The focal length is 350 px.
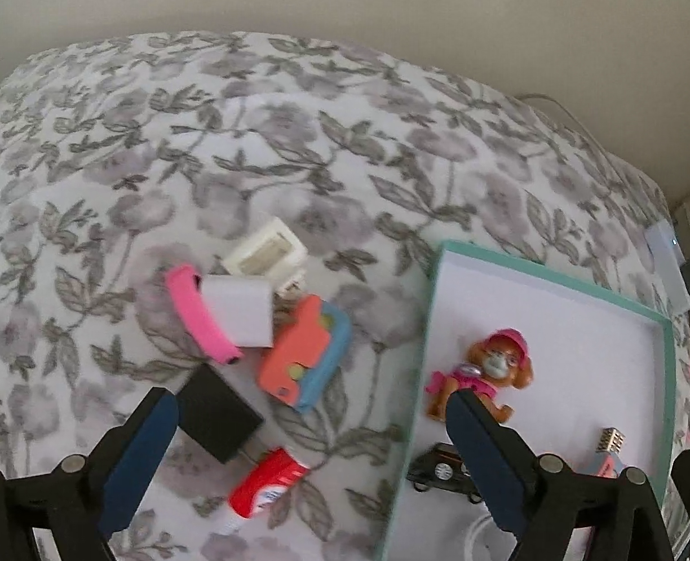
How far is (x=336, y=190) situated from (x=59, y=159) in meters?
0.321

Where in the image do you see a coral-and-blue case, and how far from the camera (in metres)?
(304, 359), 0.206 metres

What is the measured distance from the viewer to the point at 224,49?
36.3 cm

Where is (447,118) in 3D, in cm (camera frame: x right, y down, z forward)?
(11.5, -17.6, 33.6)

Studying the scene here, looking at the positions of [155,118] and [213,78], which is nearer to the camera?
[155,118]

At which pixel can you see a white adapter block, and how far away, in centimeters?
[238,312], 19.1 centimeters

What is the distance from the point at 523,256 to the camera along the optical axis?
27.8 cm

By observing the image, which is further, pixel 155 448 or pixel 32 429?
pixel 32 429

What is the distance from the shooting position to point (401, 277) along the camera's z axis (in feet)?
0.836

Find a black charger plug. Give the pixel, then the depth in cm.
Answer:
(217,418), 17.9 cm

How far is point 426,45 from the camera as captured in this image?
1.244 ft

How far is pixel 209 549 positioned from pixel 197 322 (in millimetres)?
155

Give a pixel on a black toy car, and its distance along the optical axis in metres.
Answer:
(440, 469), 0.173 metres

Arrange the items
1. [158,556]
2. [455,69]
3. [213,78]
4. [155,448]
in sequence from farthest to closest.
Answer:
[455,69], [213,78], [158,556], [155,448]

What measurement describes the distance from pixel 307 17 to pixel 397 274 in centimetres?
38.7

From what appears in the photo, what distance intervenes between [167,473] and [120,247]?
18.3 cm

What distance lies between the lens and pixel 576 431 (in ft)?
0.714

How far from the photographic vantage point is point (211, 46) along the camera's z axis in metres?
0.367

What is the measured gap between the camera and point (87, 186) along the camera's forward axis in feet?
0.832

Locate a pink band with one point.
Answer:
(200, 314)

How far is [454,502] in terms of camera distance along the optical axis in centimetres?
19.2

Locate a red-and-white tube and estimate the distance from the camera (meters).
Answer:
(263, 482), 0.170 meters

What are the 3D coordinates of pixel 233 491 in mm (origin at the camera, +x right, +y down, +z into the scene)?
(-64, 127, 171)
